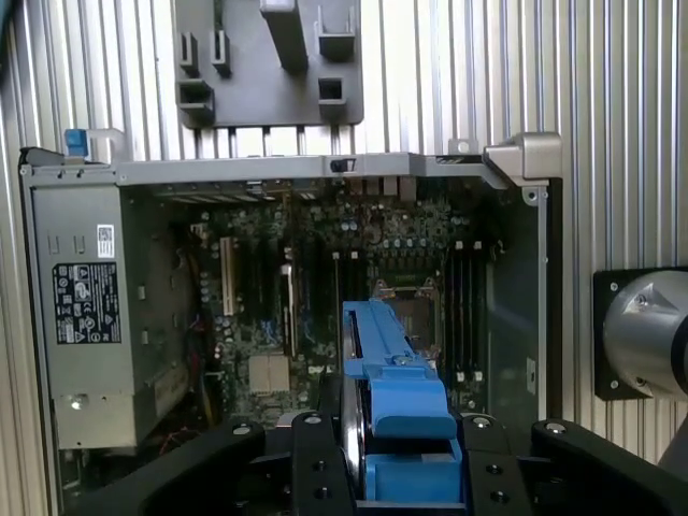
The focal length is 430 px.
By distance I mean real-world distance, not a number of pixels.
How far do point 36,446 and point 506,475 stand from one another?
609 mm

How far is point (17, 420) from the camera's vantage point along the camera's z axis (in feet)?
1.662

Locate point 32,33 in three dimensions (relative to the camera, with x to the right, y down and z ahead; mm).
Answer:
(-347, -257, 471)

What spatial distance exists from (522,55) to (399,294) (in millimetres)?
308

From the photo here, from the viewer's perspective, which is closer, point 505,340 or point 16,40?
point 505,340

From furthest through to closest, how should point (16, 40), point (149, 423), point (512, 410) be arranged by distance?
point (16, 40) → point (512, 410) → point (149, 423)

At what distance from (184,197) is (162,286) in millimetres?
86

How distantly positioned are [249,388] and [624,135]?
52.4 centimetres

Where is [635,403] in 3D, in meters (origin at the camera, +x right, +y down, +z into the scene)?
(0.365, 0.174, 0.525)

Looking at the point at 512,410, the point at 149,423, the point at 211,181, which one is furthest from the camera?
the point at 512,410

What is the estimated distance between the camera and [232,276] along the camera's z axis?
0.471 metres

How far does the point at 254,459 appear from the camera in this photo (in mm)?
105

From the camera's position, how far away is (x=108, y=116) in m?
0.476

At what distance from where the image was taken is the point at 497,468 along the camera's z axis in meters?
0.092

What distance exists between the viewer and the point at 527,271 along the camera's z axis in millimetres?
373

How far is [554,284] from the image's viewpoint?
0.347 metres

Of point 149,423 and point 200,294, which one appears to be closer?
point 149,423

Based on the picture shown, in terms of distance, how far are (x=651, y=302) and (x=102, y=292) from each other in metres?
0.547

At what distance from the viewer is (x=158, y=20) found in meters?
0.472

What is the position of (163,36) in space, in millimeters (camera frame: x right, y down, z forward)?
(-201, -256, 473)

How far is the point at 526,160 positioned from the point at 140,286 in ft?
1.068

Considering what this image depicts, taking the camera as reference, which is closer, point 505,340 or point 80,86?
point 505,340

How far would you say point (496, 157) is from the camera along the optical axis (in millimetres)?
327
